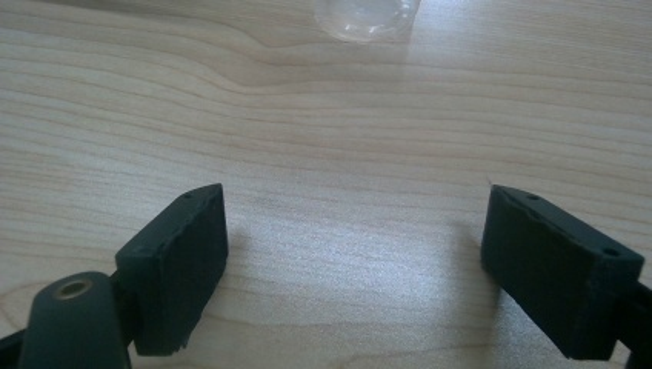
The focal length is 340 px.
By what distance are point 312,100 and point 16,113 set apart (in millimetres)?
117

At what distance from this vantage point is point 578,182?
4.54 inches

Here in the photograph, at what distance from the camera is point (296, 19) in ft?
0.519

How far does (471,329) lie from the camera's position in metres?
0.093

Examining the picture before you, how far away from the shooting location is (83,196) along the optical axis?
113 millimetres

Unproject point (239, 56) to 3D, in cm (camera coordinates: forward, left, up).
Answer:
(14.6, 3.8, 5.6)

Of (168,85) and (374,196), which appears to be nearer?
(374,196)

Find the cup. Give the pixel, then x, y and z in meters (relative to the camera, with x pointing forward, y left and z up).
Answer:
[366, 17], at (0.157, -0.019, 0.079)

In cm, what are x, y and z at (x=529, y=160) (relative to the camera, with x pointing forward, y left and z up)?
(12.0, -7.4, 0.8)

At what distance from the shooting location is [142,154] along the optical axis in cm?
12.1

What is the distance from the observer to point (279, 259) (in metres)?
0.103

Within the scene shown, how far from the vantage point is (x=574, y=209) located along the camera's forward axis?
0.110 metres

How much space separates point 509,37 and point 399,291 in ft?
0.421

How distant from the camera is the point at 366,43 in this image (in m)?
0.150

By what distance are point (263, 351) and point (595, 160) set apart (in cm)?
13.0

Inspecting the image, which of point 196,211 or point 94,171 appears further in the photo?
point 94,171

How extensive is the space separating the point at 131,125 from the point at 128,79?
0.026 metres

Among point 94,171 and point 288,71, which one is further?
point 288,71
